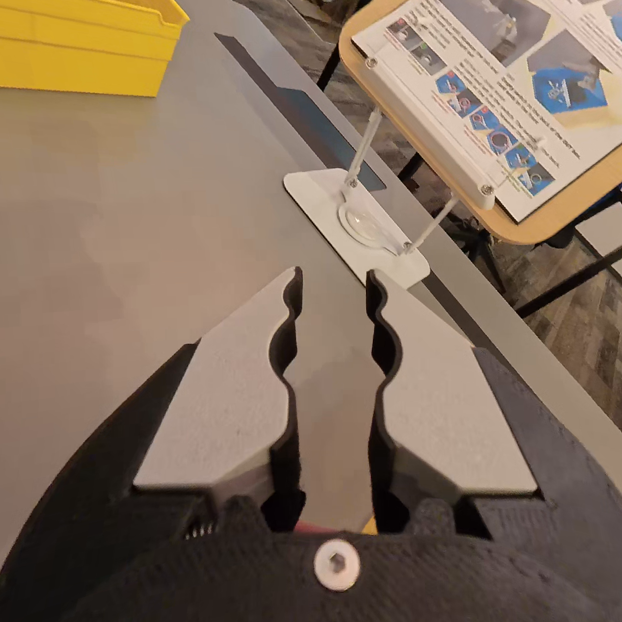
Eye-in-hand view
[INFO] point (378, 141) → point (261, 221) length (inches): 95.4
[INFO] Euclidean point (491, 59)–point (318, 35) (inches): 135.0
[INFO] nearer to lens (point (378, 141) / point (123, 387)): point (123, 387)
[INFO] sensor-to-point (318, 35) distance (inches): 124.1
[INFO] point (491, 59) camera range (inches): 15.9
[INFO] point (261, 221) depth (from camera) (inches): 17.7
